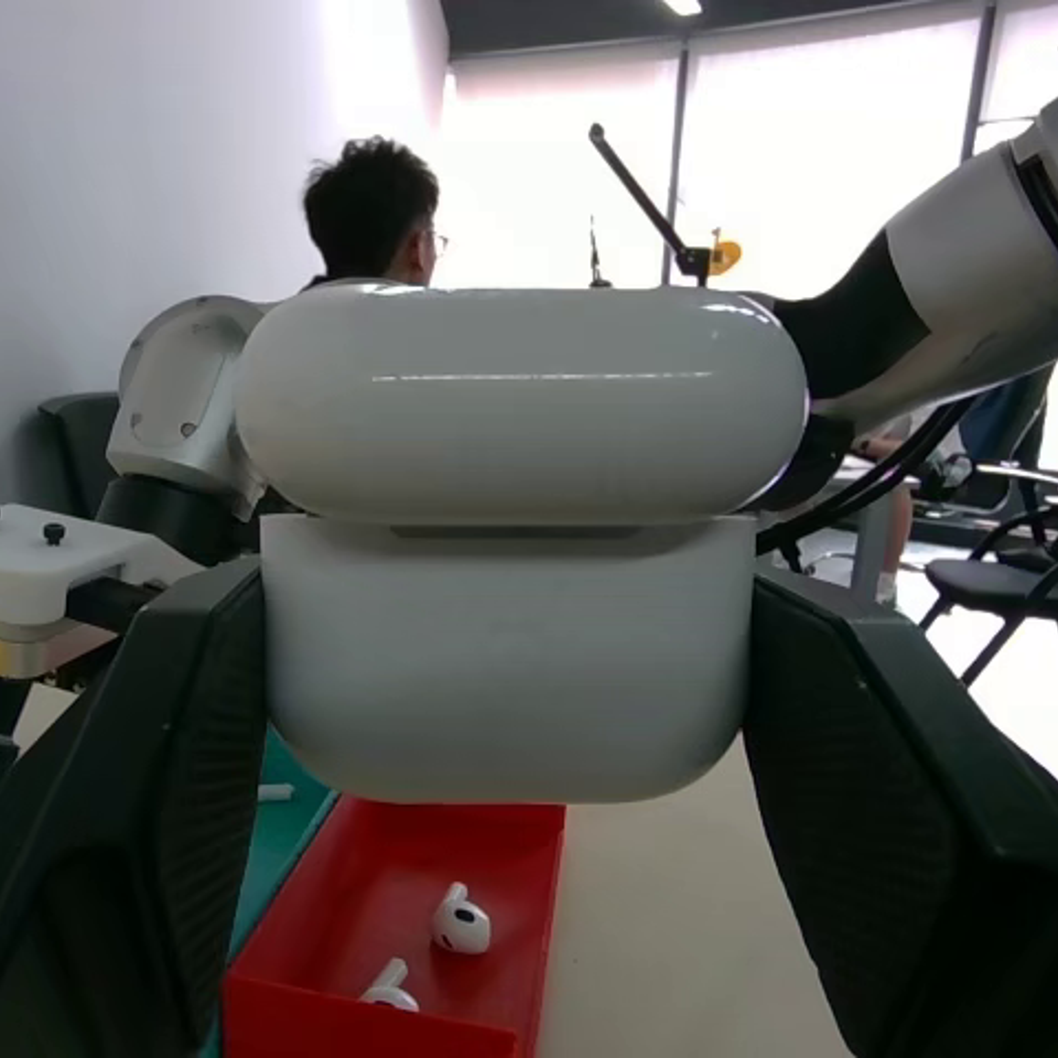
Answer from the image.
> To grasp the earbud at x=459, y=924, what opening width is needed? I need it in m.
roughly 0.018 m
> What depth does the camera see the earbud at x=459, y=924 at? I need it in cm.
roughly 28.5 cm
